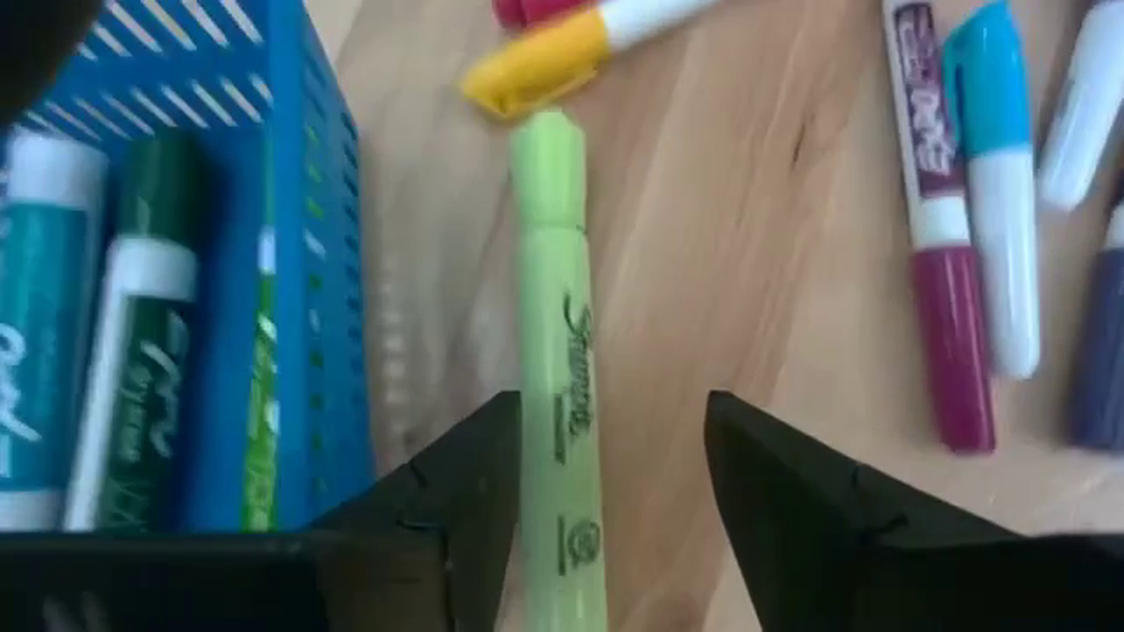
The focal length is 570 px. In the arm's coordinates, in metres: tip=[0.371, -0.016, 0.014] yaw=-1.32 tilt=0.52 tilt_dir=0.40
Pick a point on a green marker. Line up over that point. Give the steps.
Green marker: pixel (559, 488)
Going straight down, the gripper lands at: (618, 420)
Gap right in the image ≈ -0.012 m
Gap up in the image ≈ -0.014 m
Image right, in the arm's axes = (cos(yaw), sin(yaw)) = (cos(-1.32), sin(-1.32)) = (0.248, -0.969)
Image up, in the arm's axes = (-sin(yaw), cos(yaw)) = (0.969, 0.248)
Move = gap right * image right + gap up * image up = -0.012 * (0.248, -0.969) + (-0.014) * (0.969, 0.248) = (-0.017, 0.008) m
Goal = tip + move = (0.371, -0.016) + (-0.017, 0.008) = (0.354, -0.008) m
Distance to move = sqrt((-0.017)^2 + 0.008^2) = 0.019 m
Lined up before the move (within 0.02 m)? 0.019 < 0.02, so yes
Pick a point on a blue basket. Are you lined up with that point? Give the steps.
Blue basket: pixel (213, 67)
Going straight down, the gripper lands at: (618, 420)
Gap right in the image ≈ -0.085 m
Gap up in the image ≈ 0.074 m
Image right, in the arm's axes = (cos(yaw), sin(yaw)) = (cos(-1.32), sin(-1.32)) = (0.248, -0.969)
Image up, in the arm's axes = (-sin(yaw), cos(yaw)) = (0.969, 0.248)
Move = gap right * image right + gap up * image up = -0.085 * (0.248, -0.969) + 0.074 * (0.969, 0.248) = (0.051, 0.101) m
Goal = tip + move = (0.371, -0.016) + (0.051, 0.101) = (0.422, 0.085) m
Distance to move = sqrt(0.051^2 + 0.101^2) = 0.113 m
Lined up (within 0.02 m)? 0.113 >= 0.02, so no
